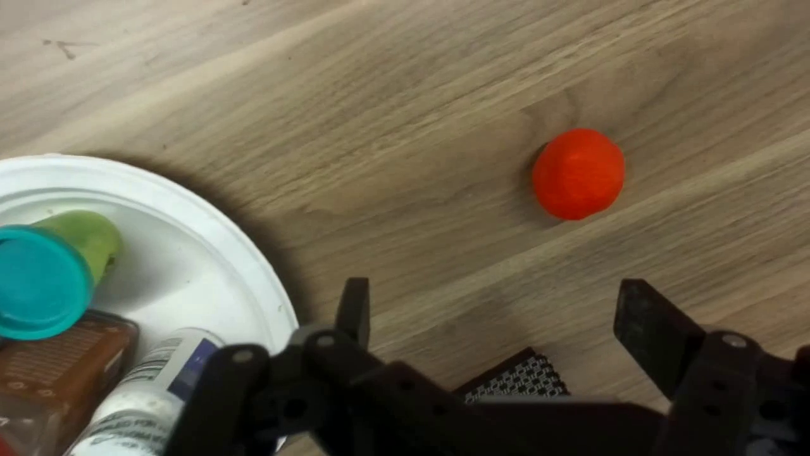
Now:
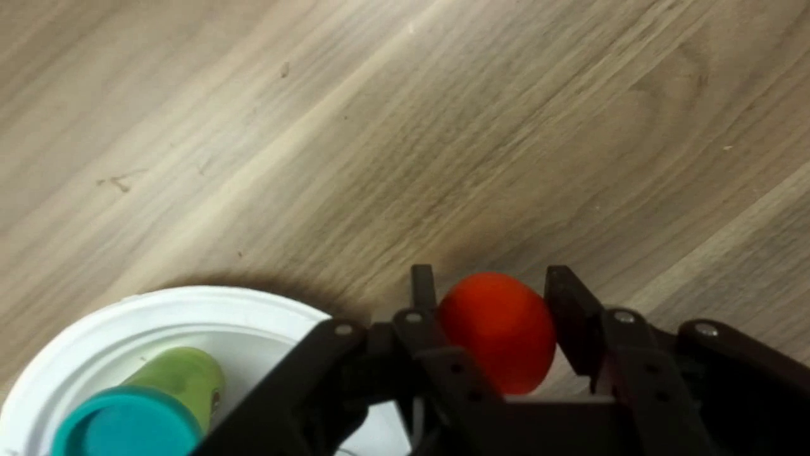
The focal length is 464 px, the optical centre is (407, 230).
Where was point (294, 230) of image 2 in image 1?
[219, 140]
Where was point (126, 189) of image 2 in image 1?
[72, 56]
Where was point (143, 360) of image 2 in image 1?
[50, 212]
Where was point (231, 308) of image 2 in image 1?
[145, 188]
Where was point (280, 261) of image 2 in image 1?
[199, 163]
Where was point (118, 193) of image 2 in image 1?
[63, 57]
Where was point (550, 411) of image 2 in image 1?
on the gripper
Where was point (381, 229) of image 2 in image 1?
[294, 161]
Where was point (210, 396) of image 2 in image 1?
[106, 257]
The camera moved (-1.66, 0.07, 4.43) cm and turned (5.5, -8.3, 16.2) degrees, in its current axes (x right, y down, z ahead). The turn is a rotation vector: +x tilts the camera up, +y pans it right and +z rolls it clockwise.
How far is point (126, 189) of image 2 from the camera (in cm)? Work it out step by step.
Match in image 1: (72, 56)
Lens distortion: small
Corrected for the turn = (72, 56) rotated by (-5.5, 8.3, -16.2) degrees = (146, 197)
Parallax in x = 146 - 126 = 20 px
Pixels from centre = 146 - 407 = -261 px
Depth = (focal length * move right - pixels from centre * move ahead) / parallax = (464 * (-1.66) - (-261) * 4.43) / 20 = (-770.24 - (-1156.23)) / 20 = 385.99 / 20 = 19.3 cm
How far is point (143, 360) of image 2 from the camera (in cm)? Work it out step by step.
Match in image 1: (50, 212)
Lens distortion: small
Corrected for the turn = (50, 212) rotated by (-5.5, 8.3, -16.2) degrees = (157, 339)
Parallax in y = 339 - 360 = -21 px
Pixels from centre = 339 - 230 = 109 px
Depth = (focal length * move down - pixels from centre * move ahead) / parallax = (464 * 0.07 - 109 * 4.43) / (-21) = (32.48 - 482.87) / (-21) = -450.39 / (-21) = 21.4 cm
